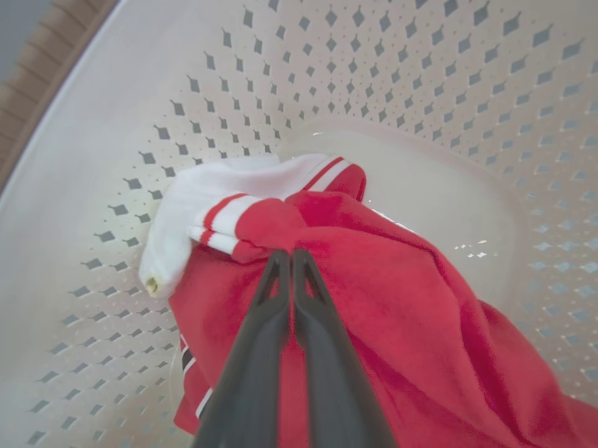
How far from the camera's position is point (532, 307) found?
0.157 metres

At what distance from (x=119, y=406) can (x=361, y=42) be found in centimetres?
22.9

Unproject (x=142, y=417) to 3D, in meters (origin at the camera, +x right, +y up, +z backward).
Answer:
(-0.094, -0.117, -0.181)

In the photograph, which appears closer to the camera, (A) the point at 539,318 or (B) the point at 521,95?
(B) the point at 521,95

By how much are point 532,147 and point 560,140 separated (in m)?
0.013

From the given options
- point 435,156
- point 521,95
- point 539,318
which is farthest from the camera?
point 435,156

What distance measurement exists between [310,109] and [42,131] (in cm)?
13.7

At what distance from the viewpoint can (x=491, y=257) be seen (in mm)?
188

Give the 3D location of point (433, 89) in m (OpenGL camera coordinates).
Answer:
(0.066, 0.066, -0.146)

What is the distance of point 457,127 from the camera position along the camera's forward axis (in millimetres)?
161

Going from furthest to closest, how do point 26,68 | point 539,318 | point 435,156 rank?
point 435,156
point 539,318
point 26,68

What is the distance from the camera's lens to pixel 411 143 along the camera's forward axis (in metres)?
0.188

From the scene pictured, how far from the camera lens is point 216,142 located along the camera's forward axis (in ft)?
0.544

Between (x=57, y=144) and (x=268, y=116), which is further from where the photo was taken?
(x=268, y=116)

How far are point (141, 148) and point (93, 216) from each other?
0.110 ft

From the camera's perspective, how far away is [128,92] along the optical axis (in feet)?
0.355

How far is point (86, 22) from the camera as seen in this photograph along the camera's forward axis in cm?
8.6

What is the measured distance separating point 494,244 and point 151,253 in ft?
0.649

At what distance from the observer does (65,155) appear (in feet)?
0.326

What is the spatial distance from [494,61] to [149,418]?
0.859ft

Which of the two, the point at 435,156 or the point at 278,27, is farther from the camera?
the point at 435,156

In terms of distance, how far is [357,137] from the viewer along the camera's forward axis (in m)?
0.202

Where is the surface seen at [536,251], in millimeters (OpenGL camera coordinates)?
(128, -15, -162)
